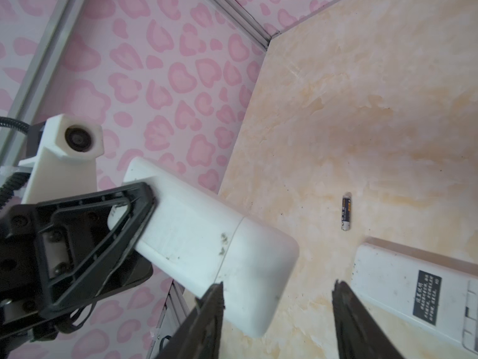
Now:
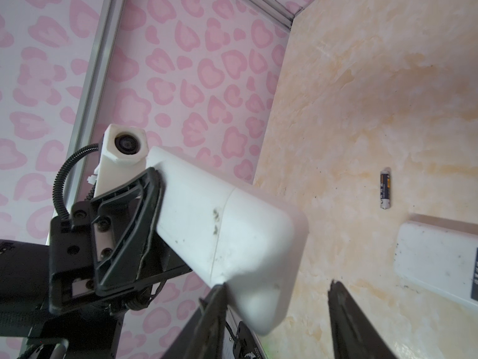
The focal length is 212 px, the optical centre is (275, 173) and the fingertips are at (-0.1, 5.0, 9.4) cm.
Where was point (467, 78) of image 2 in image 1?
[415, 123]
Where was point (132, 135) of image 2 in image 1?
[86, 130]
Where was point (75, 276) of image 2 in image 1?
[5, 297]
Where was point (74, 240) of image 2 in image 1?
[8, 252]
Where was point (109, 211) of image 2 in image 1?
[64, 219]
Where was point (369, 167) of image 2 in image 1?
[333, 191]
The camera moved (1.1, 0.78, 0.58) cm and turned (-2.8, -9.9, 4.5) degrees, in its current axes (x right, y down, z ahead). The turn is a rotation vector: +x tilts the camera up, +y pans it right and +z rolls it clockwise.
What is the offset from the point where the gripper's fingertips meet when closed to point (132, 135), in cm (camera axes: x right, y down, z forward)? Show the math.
Same point in image 1: (86, 130)
Lens distortion: small
Corrected for the turn = (86, 130) rotated by (2.8, 9.9, -4.5) degrees = (139, 137)
Disparity in x = 139 - 132 = 7 px, too small to triangulate
Estimated depth ≈ 20.9 cm
Right of the camera = (x - centre x) * depth / focal length = (132 - 275) * 20.9 / 212 = -14.1 cm
Down from the camera = (y - centre y) * depth / focal length = (135 - 173) * 20.9 / 212 = -3.7 cm
Offset = (right, down, depth) - fingertips = (-14.1, -3.7, 20.9) - (-0.1, 5.0, 9.4) = (-14.0, -8.7, 11.5) cm
Between the fingers? no
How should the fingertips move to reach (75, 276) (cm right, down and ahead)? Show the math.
Same point in image 1: (5, 297)
Lens distortion: small
Corrected for the turn = (5, 297) rotated by (2.8, 9.9, -4.5) degrees = (97, 280)
Disparity in x = 97 - 75 = 22 px
Pixels from centre = 97 - 275 = -178 px
Depth = (focal length * move right - pixels from centre * move ahead) / disparity = (212 * 1.1 - (-178) * 0.58) / 22 = (233.2 - (-103.24)) / 22 = 336.44 / 22 = 15.3 cm
Right of the camera ≈ -14.4 cm
Down from the camera ≈ 6.9 cm
Offset = (right, down, depth) - fingertips = (-14.4, 6.9, 15.3) - (-0.1, 5.0, 9.4) = (-14.3, 1.9, 5.9) cm
Between the fingers? no
